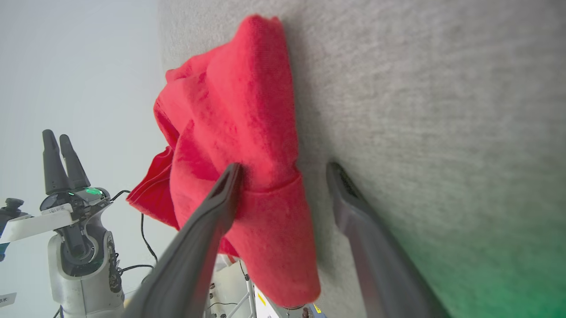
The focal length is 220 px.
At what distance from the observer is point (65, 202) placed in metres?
0.244

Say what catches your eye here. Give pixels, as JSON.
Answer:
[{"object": "garment", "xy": [239, 133]}]

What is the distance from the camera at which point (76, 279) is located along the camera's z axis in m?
0.253

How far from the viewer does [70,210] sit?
0.240m

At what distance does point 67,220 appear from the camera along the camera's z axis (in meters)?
0.237

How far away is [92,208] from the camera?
0.266 m

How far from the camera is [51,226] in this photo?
0.749 ft

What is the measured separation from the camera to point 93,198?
27.3 centimetres

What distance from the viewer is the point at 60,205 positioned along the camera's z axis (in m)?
0.238
